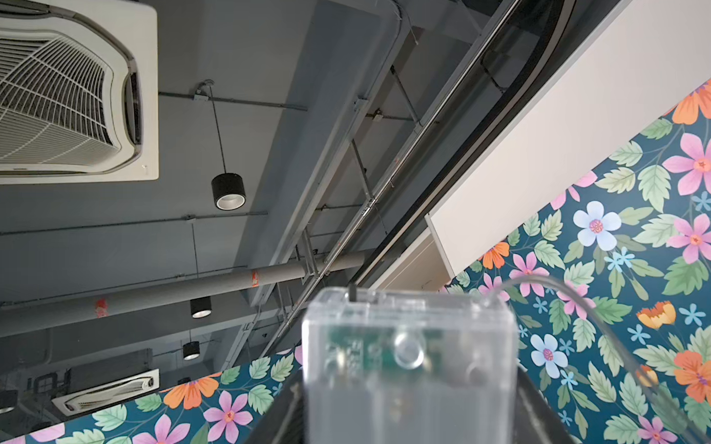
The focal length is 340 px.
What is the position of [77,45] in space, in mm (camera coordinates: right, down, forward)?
(-881, -534, 1179)

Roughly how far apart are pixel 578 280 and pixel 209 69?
228.4cm

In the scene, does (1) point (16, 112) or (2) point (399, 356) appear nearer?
(2) point (399, 356)

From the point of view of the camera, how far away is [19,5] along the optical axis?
106.8 cm

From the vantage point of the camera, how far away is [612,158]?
22.81 inches

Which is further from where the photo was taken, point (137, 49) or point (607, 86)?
point (137, 49)

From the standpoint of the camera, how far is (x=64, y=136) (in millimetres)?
1442

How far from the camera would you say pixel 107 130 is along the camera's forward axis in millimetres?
1472

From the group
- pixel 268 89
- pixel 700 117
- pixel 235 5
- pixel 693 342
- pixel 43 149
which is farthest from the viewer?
pixel 268 89

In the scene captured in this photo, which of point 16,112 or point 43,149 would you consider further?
point 43,149

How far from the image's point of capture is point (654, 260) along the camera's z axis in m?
0.54

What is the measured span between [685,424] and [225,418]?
865 mm

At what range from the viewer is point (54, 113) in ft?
4.42

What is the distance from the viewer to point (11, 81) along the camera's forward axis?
3.964 feet

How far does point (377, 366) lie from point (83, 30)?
4.895 feet

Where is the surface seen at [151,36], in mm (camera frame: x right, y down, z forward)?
(-692, -600, 1227)

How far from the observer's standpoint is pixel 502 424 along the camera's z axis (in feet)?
0.24

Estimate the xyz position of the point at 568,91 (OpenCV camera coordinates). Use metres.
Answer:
(0.498, -0.284, 0.728)

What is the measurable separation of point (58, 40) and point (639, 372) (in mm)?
1725

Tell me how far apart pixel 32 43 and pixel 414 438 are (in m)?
1.55

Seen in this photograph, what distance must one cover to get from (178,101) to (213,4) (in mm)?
699

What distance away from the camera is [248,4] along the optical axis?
6.304 feet

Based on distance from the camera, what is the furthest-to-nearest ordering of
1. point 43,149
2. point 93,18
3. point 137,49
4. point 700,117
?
point 43,149 > point 137,49 > point 93,18 > point 700,117
